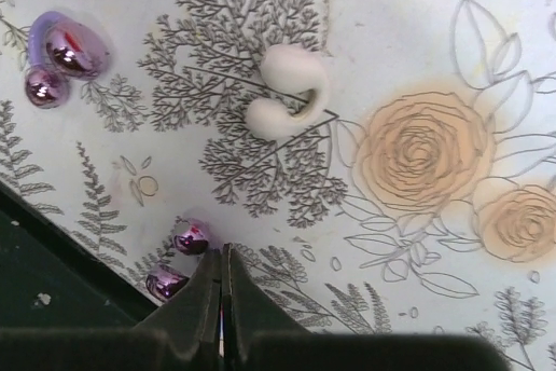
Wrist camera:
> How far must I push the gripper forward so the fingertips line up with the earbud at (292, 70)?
around 0.02 metres
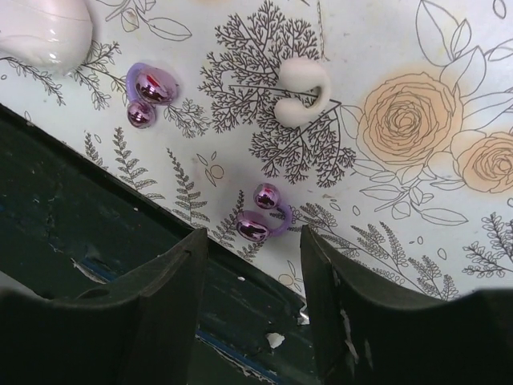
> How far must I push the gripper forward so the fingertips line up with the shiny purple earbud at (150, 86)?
around 0.04 metres
